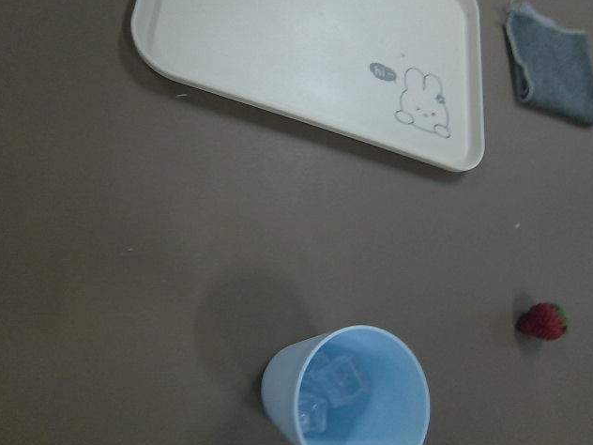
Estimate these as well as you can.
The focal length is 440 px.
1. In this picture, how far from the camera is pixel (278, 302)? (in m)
0.307 m
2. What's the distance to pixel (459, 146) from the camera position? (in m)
0.389 m
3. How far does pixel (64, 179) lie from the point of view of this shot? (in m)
0.283 m
